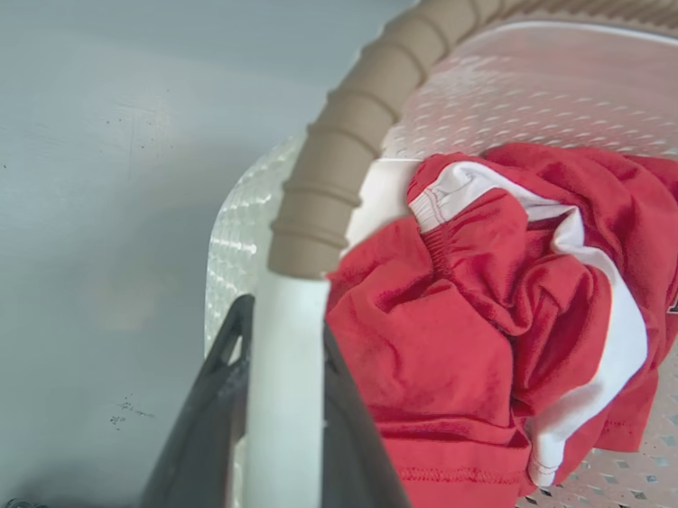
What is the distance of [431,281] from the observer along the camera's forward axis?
18.8 cm

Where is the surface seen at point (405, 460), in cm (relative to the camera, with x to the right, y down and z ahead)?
(2.5, 7.6, 16.1)

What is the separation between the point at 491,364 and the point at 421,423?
37 mm

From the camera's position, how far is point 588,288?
0.183 meters

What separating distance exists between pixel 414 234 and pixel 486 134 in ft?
0.197

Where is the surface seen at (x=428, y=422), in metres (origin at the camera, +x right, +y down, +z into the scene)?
(0.034, 0.064, 0.170)

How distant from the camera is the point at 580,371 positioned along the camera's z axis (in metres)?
0.180

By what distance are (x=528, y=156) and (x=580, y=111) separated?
26 mm

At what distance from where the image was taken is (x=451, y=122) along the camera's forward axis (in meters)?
0.201

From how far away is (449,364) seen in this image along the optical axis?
0.568 ft

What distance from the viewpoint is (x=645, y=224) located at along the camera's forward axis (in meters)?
0.199

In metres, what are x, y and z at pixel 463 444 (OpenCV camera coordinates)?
(0.047, 0.072, 0.168)

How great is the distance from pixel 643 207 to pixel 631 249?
0.057ft

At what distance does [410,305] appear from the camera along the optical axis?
0.172 metres

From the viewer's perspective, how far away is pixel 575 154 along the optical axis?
0.705 feet

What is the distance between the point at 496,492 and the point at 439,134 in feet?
0.494

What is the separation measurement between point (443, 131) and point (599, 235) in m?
0.081

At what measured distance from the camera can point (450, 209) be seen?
19.2 cm
